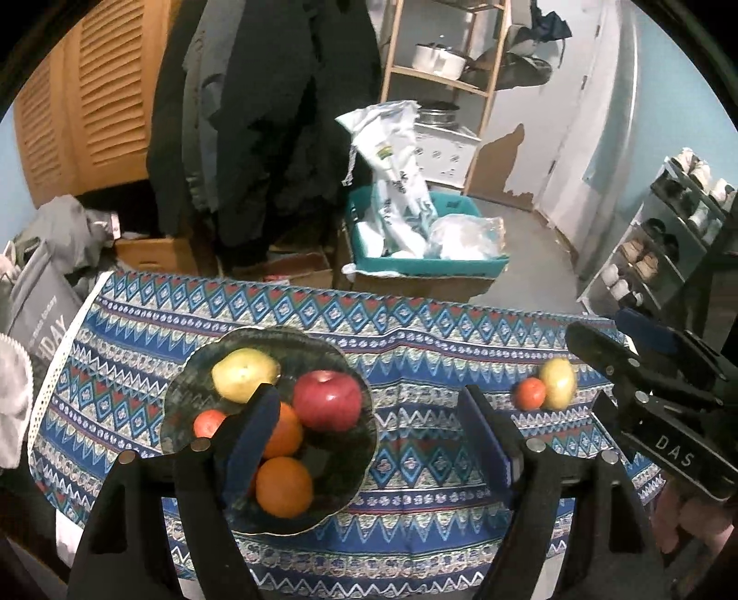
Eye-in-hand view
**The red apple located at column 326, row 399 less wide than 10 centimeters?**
yep

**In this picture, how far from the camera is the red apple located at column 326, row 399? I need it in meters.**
about 0.268 meters

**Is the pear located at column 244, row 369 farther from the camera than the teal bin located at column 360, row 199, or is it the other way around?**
the teal bin

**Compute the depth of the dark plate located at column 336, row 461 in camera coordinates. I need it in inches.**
about 11.3 inches

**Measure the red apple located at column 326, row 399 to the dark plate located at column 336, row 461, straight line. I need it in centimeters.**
about 8.5 centimeters

